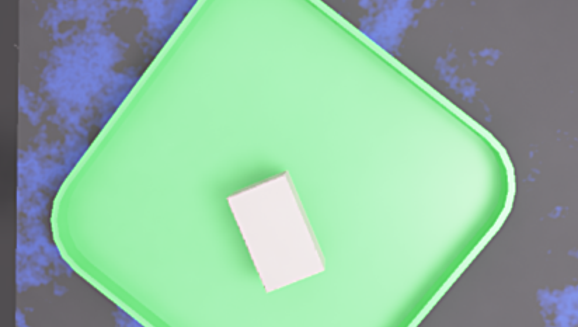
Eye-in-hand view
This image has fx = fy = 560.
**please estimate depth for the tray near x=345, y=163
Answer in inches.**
10.0 in

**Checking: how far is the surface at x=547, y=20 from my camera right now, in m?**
0.245 m

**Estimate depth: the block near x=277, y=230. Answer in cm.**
24.0 cm

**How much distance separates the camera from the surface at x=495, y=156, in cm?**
24.8 cm

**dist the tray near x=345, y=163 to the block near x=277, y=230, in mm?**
45 mm

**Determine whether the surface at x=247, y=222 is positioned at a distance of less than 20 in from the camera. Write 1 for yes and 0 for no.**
1

